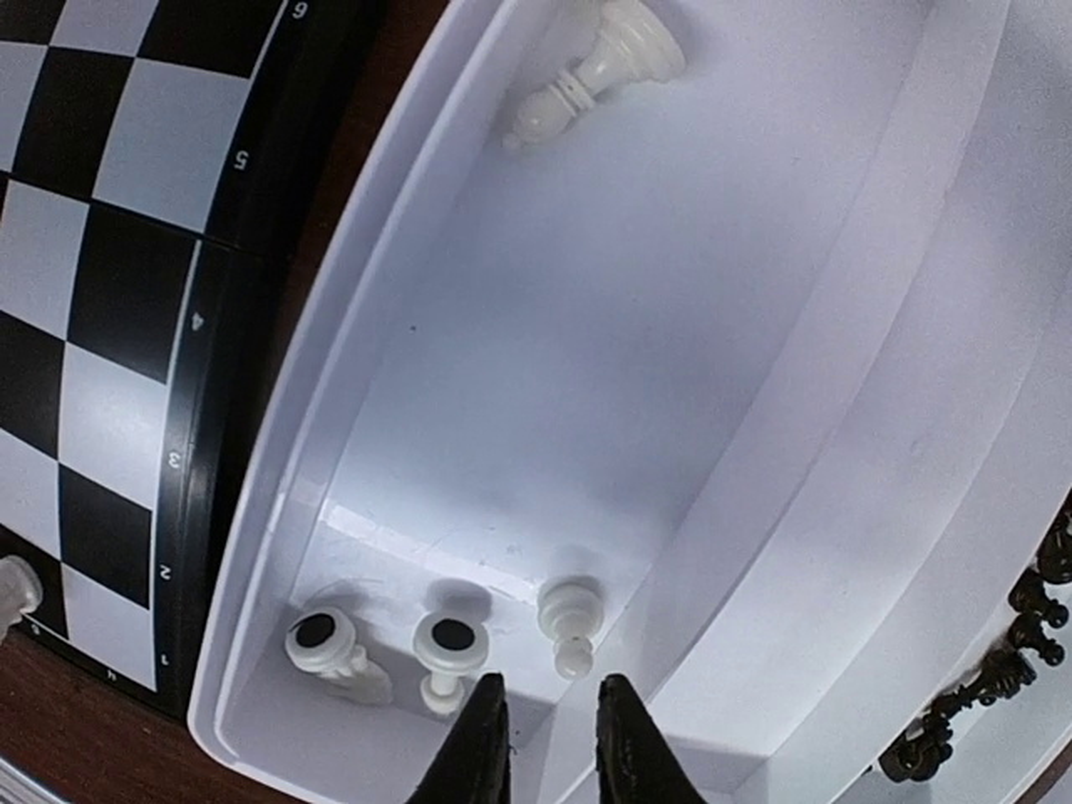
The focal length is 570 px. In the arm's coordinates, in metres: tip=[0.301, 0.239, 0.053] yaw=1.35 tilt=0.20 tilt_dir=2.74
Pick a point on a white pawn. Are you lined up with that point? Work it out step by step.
White pawn: pixel (572, 610)
Where the gripper would land: (546, 595)
Error right in the picture: about 0.005 m
Error up in the picture: about -0.003 m
Picture right, in the arm's axes = (cos(yaw), sin(yaw)) = (cos(1.35), sin(1.35)) = (0.219, 0.976)
Picture up, in the arm's axes = (-sin(yaw), cos(yaw)) = (-0.976, 0.219)
Move = error right * picture right + error up * picture up = 0.005 * (0.219, 0.976) + (-0.003) * (-0.976, 0.219) = (0.004, 0.004) m
New position = tip + move = (0.301, 0.239) + (0.004, 0.004) = (0.305, 0.243) m
Length of the move = sqrt(0.004^2 + 0.004^2) = 0.006 m
Lined up (within 0.02 m)? 0.006 < 0.02, so yes
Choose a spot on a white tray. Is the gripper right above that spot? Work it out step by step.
White tray: pixel (721, 352)
Where the gripper would land: (546, 595)
Error right in the picture: about 0.038 m
Error up in the picture: about 0.057 m
Picture right, in the arm's axes = (cos(yaw), sin(yaw)) = (cos(1.35), sin(1.35)) = (0.219, 0.976)
Picture up, in the arm's axes = (-sin(yaw), cos(yaw)) = (-0.976, 0.219)
Move = error right * picture right + error up * picture up = 0.038 * (0.219, 0.976) + 0.057 * (-0.976, 0.219) = (-0.047, 0.050) m
New position = tip + move = (0.301, 0.239) + (-0.047, 0.050) = (0.254, 0.289) m
Length of the move = sqrt((-0.047)^2 + 0.050^2) = 0.069 m
Lined up (within 0.02 m)? 0.069 >= 0.02, so no
